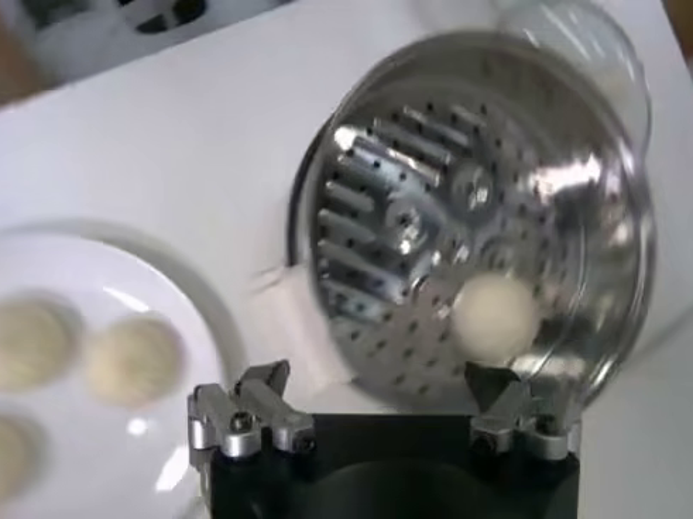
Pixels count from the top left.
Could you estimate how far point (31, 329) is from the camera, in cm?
It's roughly 41.9 centimetres from the lens.
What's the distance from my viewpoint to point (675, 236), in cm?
About 66.9 centimetres.
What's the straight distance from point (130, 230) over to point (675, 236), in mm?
~733 millimetres
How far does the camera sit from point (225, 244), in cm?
Looks like 48.8 centimetres.
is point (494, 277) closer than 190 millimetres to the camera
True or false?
False
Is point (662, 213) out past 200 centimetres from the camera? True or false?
False
